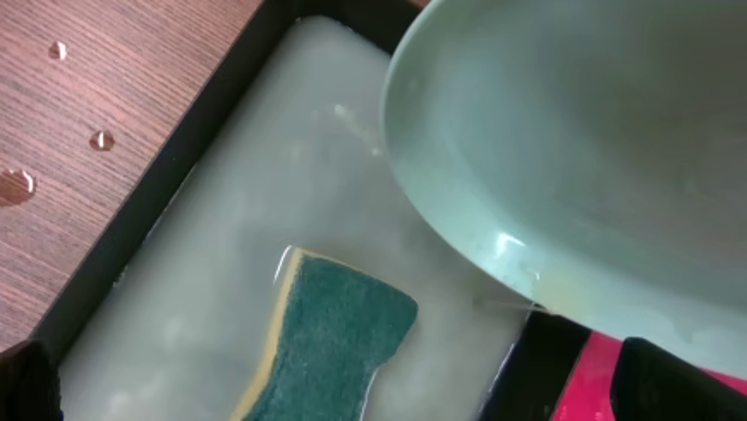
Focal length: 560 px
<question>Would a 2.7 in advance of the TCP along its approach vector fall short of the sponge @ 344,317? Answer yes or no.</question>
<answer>Yes</answer>
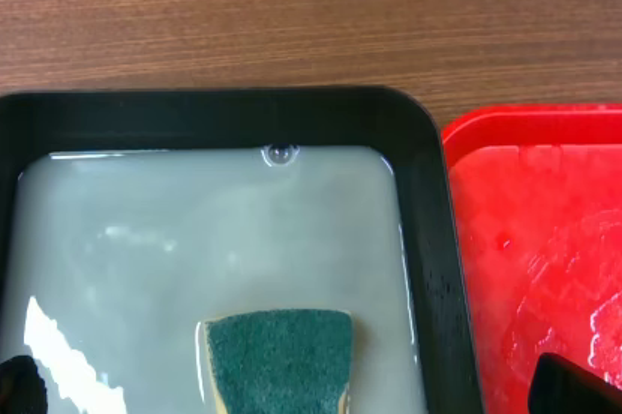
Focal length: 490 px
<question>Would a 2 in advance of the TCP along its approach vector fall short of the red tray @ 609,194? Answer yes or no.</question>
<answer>Yes</answer>
